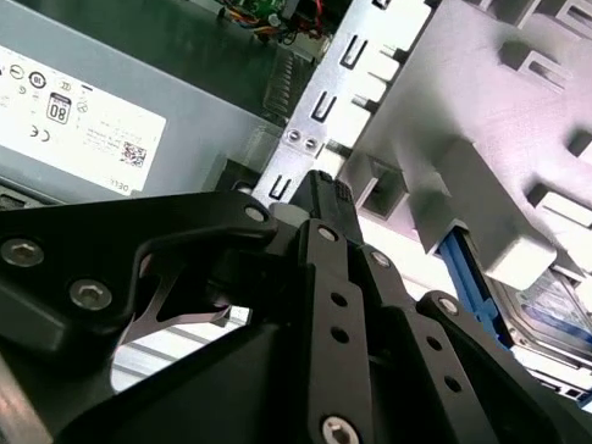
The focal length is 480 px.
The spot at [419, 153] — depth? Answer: About 36.7 cm.
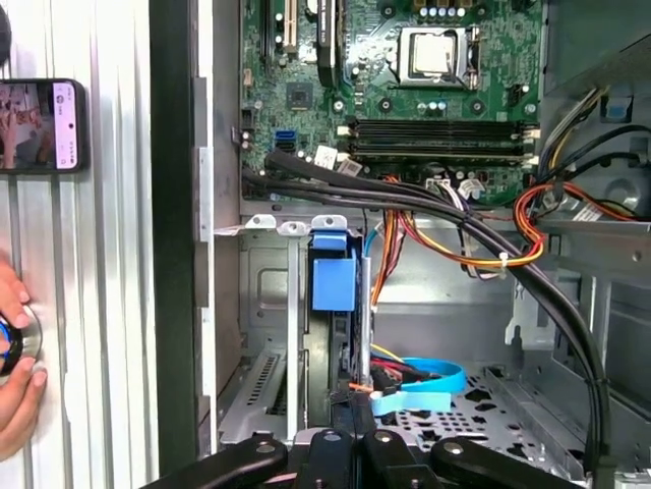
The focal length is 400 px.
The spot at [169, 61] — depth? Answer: About 17.9 cm.
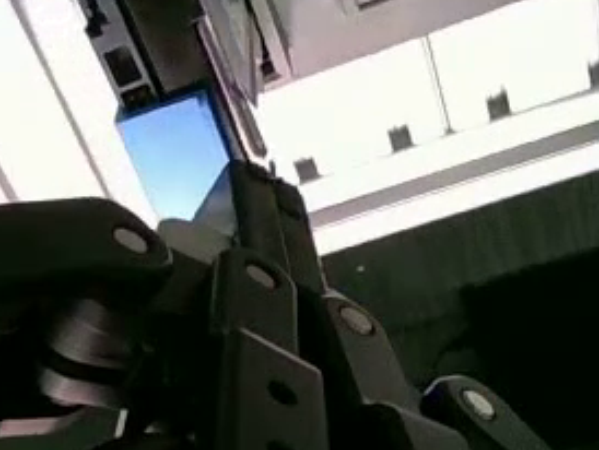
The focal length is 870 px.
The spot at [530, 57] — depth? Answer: About 34.8 cm.
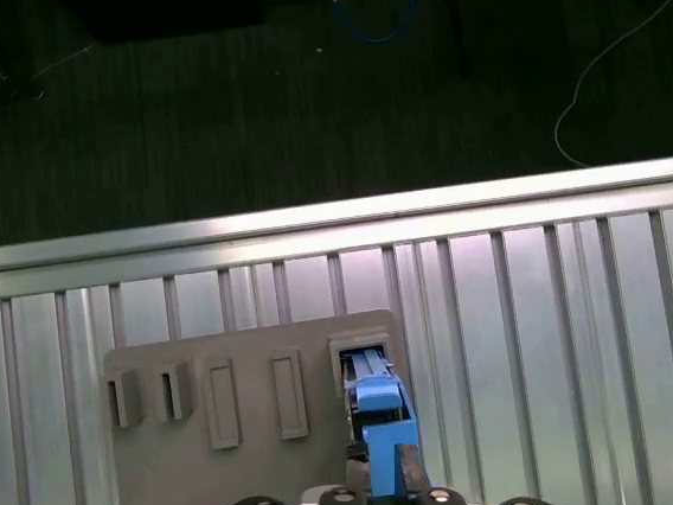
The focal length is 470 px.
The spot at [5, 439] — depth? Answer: About 33.2 cm.
